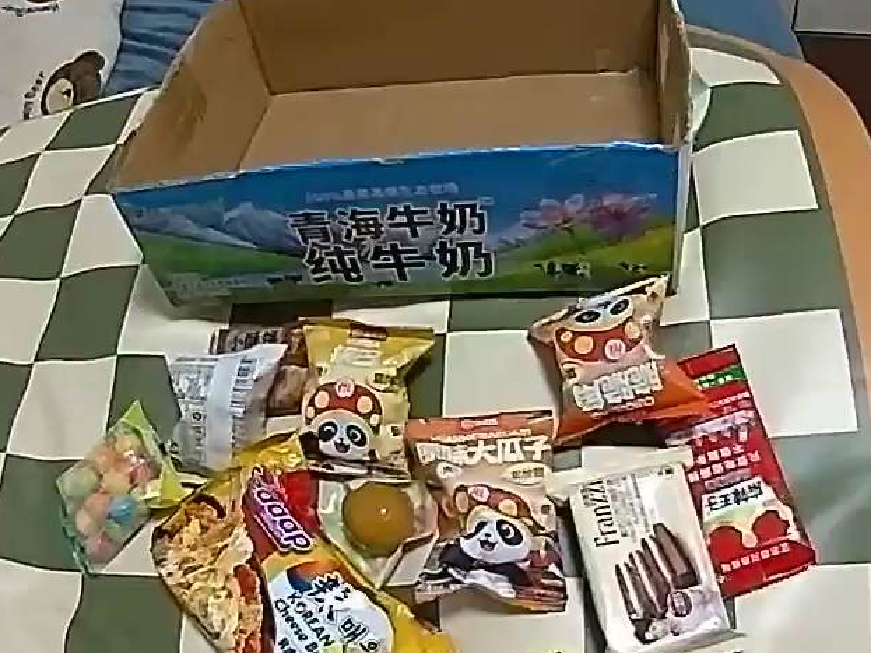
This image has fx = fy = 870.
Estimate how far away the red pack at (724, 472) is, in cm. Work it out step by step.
True size ≈ 4.4 cm
Opposite edges: (691, 485), (774, 454)
Apparent size = √((774 - 691)² + (485 - 454)²) = 89 px
Depth = focal length × true size / apparent size = 870 × 4.4 / 89 = 43.0 cm
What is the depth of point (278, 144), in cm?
53.5
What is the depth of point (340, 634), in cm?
38.3
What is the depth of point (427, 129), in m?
0.53
